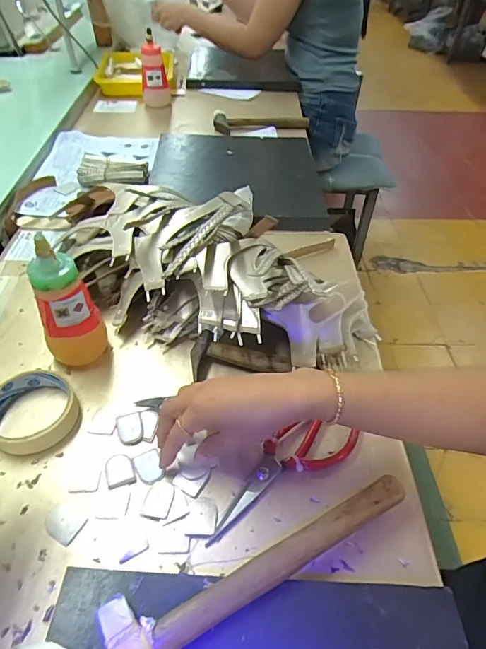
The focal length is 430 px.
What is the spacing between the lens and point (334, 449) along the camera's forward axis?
0.433 metres

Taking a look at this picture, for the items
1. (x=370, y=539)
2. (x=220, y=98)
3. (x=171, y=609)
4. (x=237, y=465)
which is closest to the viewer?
(x=171, y=609)

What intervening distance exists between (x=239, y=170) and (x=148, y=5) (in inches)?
27.64

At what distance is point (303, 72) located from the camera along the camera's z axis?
1112 millimetres

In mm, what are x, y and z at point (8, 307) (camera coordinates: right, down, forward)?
(-305, -22, 559)

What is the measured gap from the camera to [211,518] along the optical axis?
38.2 cm

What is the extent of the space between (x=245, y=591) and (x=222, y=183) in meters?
0.637

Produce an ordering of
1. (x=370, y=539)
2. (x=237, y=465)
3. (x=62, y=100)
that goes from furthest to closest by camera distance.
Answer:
(x=62, y=100), (x=237, y=465), (x=370, y=539)

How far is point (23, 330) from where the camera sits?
53.1 centimetres

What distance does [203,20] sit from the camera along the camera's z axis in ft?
3.903

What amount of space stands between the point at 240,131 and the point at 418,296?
1.029 m

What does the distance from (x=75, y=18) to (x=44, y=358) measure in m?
1.189

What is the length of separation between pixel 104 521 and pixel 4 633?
10.0 centimetres

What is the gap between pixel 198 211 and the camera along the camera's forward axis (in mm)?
529

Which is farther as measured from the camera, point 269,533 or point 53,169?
point 53,169

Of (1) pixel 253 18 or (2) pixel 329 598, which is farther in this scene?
(1) pixel 253 18

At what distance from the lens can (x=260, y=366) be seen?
48.8 cm

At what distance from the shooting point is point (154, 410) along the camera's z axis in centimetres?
45.1

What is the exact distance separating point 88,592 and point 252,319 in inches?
11.27

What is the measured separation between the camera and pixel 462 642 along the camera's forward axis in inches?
12.22

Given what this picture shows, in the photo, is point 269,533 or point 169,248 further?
point 169,248

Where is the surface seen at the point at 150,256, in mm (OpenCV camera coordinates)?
(-107, -79, 499)

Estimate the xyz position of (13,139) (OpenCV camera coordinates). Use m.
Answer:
(-0.692, -0.558, 1.300)
